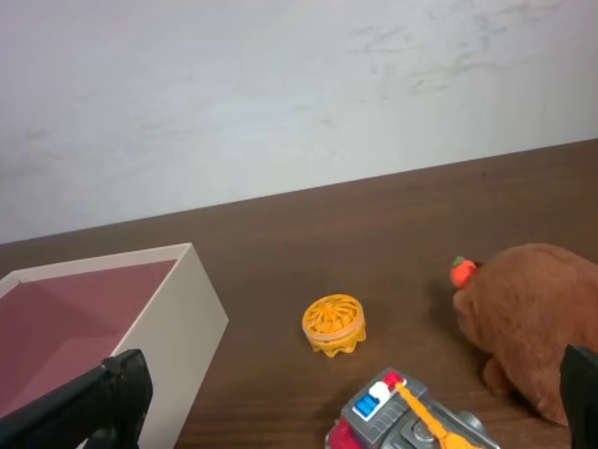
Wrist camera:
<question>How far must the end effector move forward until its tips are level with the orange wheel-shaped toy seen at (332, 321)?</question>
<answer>Close to 19 centimeters.</answer>
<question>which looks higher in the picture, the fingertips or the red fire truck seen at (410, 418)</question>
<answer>In the picture, the fingertips appear higher than the red fire truck seen at (410, 418).</answer>
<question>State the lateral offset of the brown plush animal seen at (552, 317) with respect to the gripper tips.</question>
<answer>12 centimeters to the right or so.</answer>
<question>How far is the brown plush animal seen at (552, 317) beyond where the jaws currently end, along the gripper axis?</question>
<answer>11 centimeters or so.</answer>
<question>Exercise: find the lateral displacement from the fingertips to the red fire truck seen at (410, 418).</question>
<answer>3 centimeters to the right, roughly.</answer>
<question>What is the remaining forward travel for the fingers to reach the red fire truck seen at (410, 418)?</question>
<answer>Roughly 6 centimeters ahead of the tips.</answer>
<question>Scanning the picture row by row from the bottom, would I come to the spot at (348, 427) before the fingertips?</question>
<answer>Yes.</answer>
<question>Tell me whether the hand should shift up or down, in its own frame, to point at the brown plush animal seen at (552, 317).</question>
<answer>In gripper coordinates, the vertical direction toward the brown plush animal seen at (552, 317) is down.</answer>
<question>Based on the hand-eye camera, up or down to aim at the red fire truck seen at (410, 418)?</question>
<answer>Needs to go down.</answer>
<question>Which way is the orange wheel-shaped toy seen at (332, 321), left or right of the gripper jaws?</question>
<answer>Left, as far as I can tell.</answer>
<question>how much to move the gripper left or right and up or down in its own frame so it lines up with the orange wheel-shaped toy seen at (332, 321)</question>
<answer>The gripper should go 1 centimeter to the left and 14 centimeters down.</answer>
